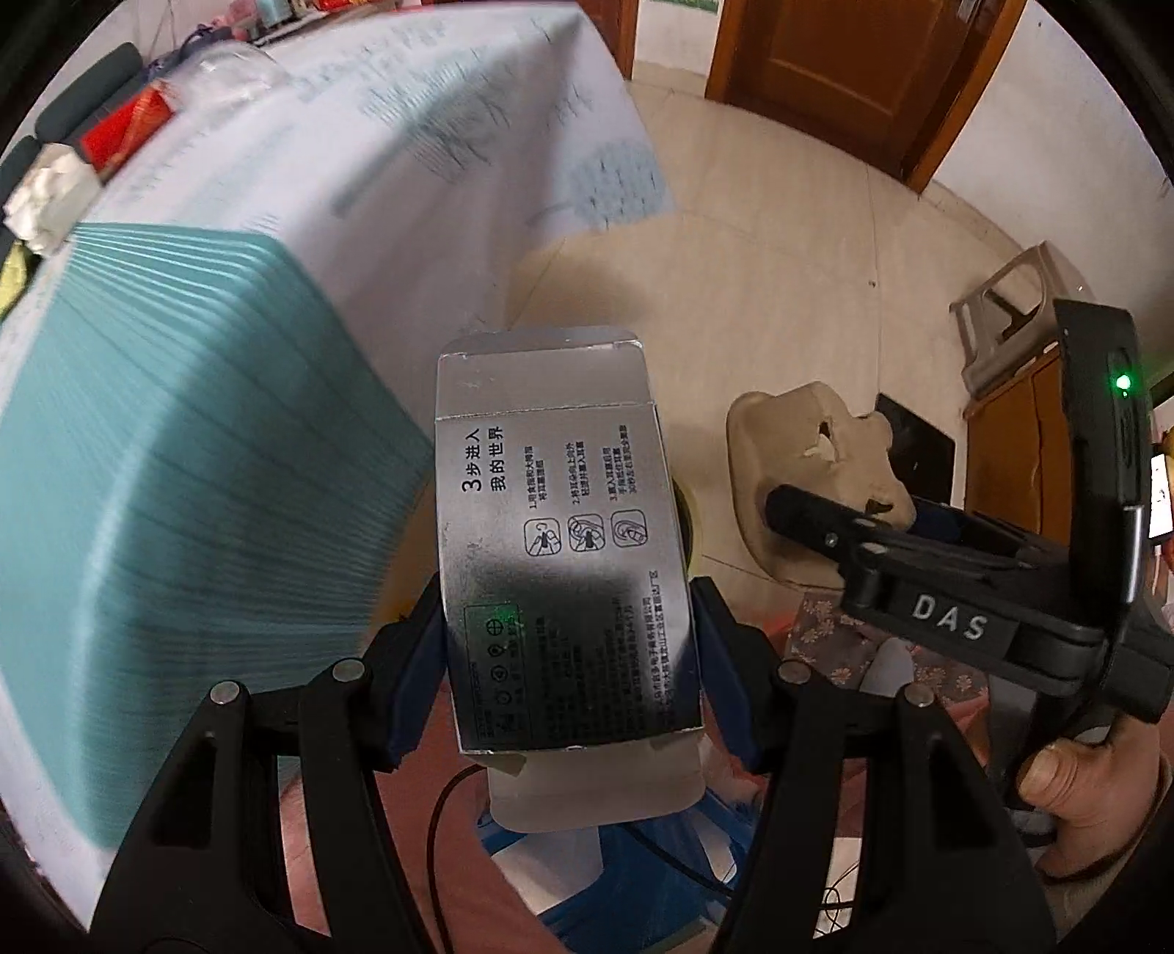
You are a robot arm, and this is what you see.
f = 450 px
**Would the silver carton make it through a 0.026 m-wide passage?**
No

